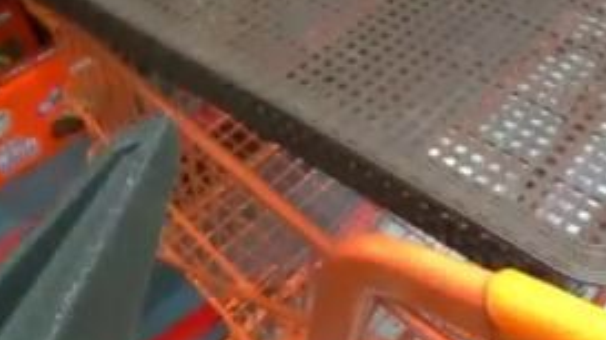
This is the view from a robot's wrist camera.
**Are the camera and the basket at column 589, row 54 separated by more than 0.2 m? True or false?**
True.

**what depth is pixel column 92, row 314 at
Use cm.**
9.3 cm.

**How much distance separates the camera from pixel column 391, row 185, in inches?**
12.0 in.

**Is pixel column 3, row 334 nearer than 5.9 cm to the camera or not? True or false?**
False.

